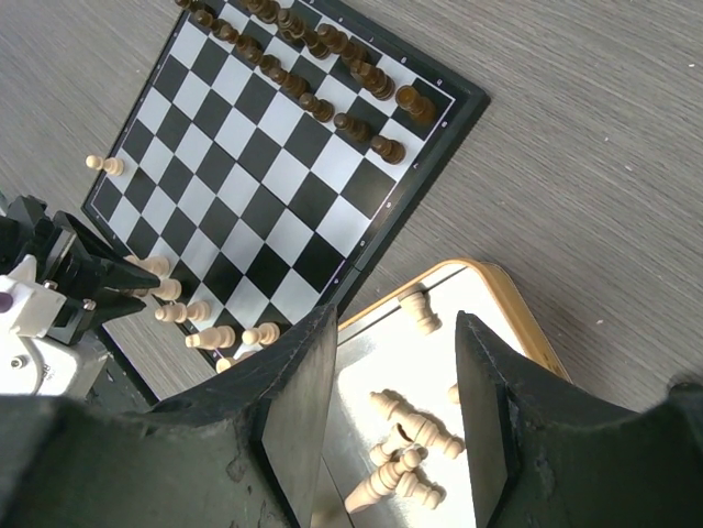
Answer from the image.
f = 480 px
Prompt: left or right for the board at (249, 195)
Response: Left, that's it.

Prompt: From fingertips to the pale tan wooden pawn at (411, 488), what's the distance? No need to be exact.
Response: About 199 mm from the pale tan wooden pawn at (411, 488).

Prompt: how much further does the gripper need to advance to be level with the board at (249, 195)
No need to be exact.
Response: Approx. 193 mm.

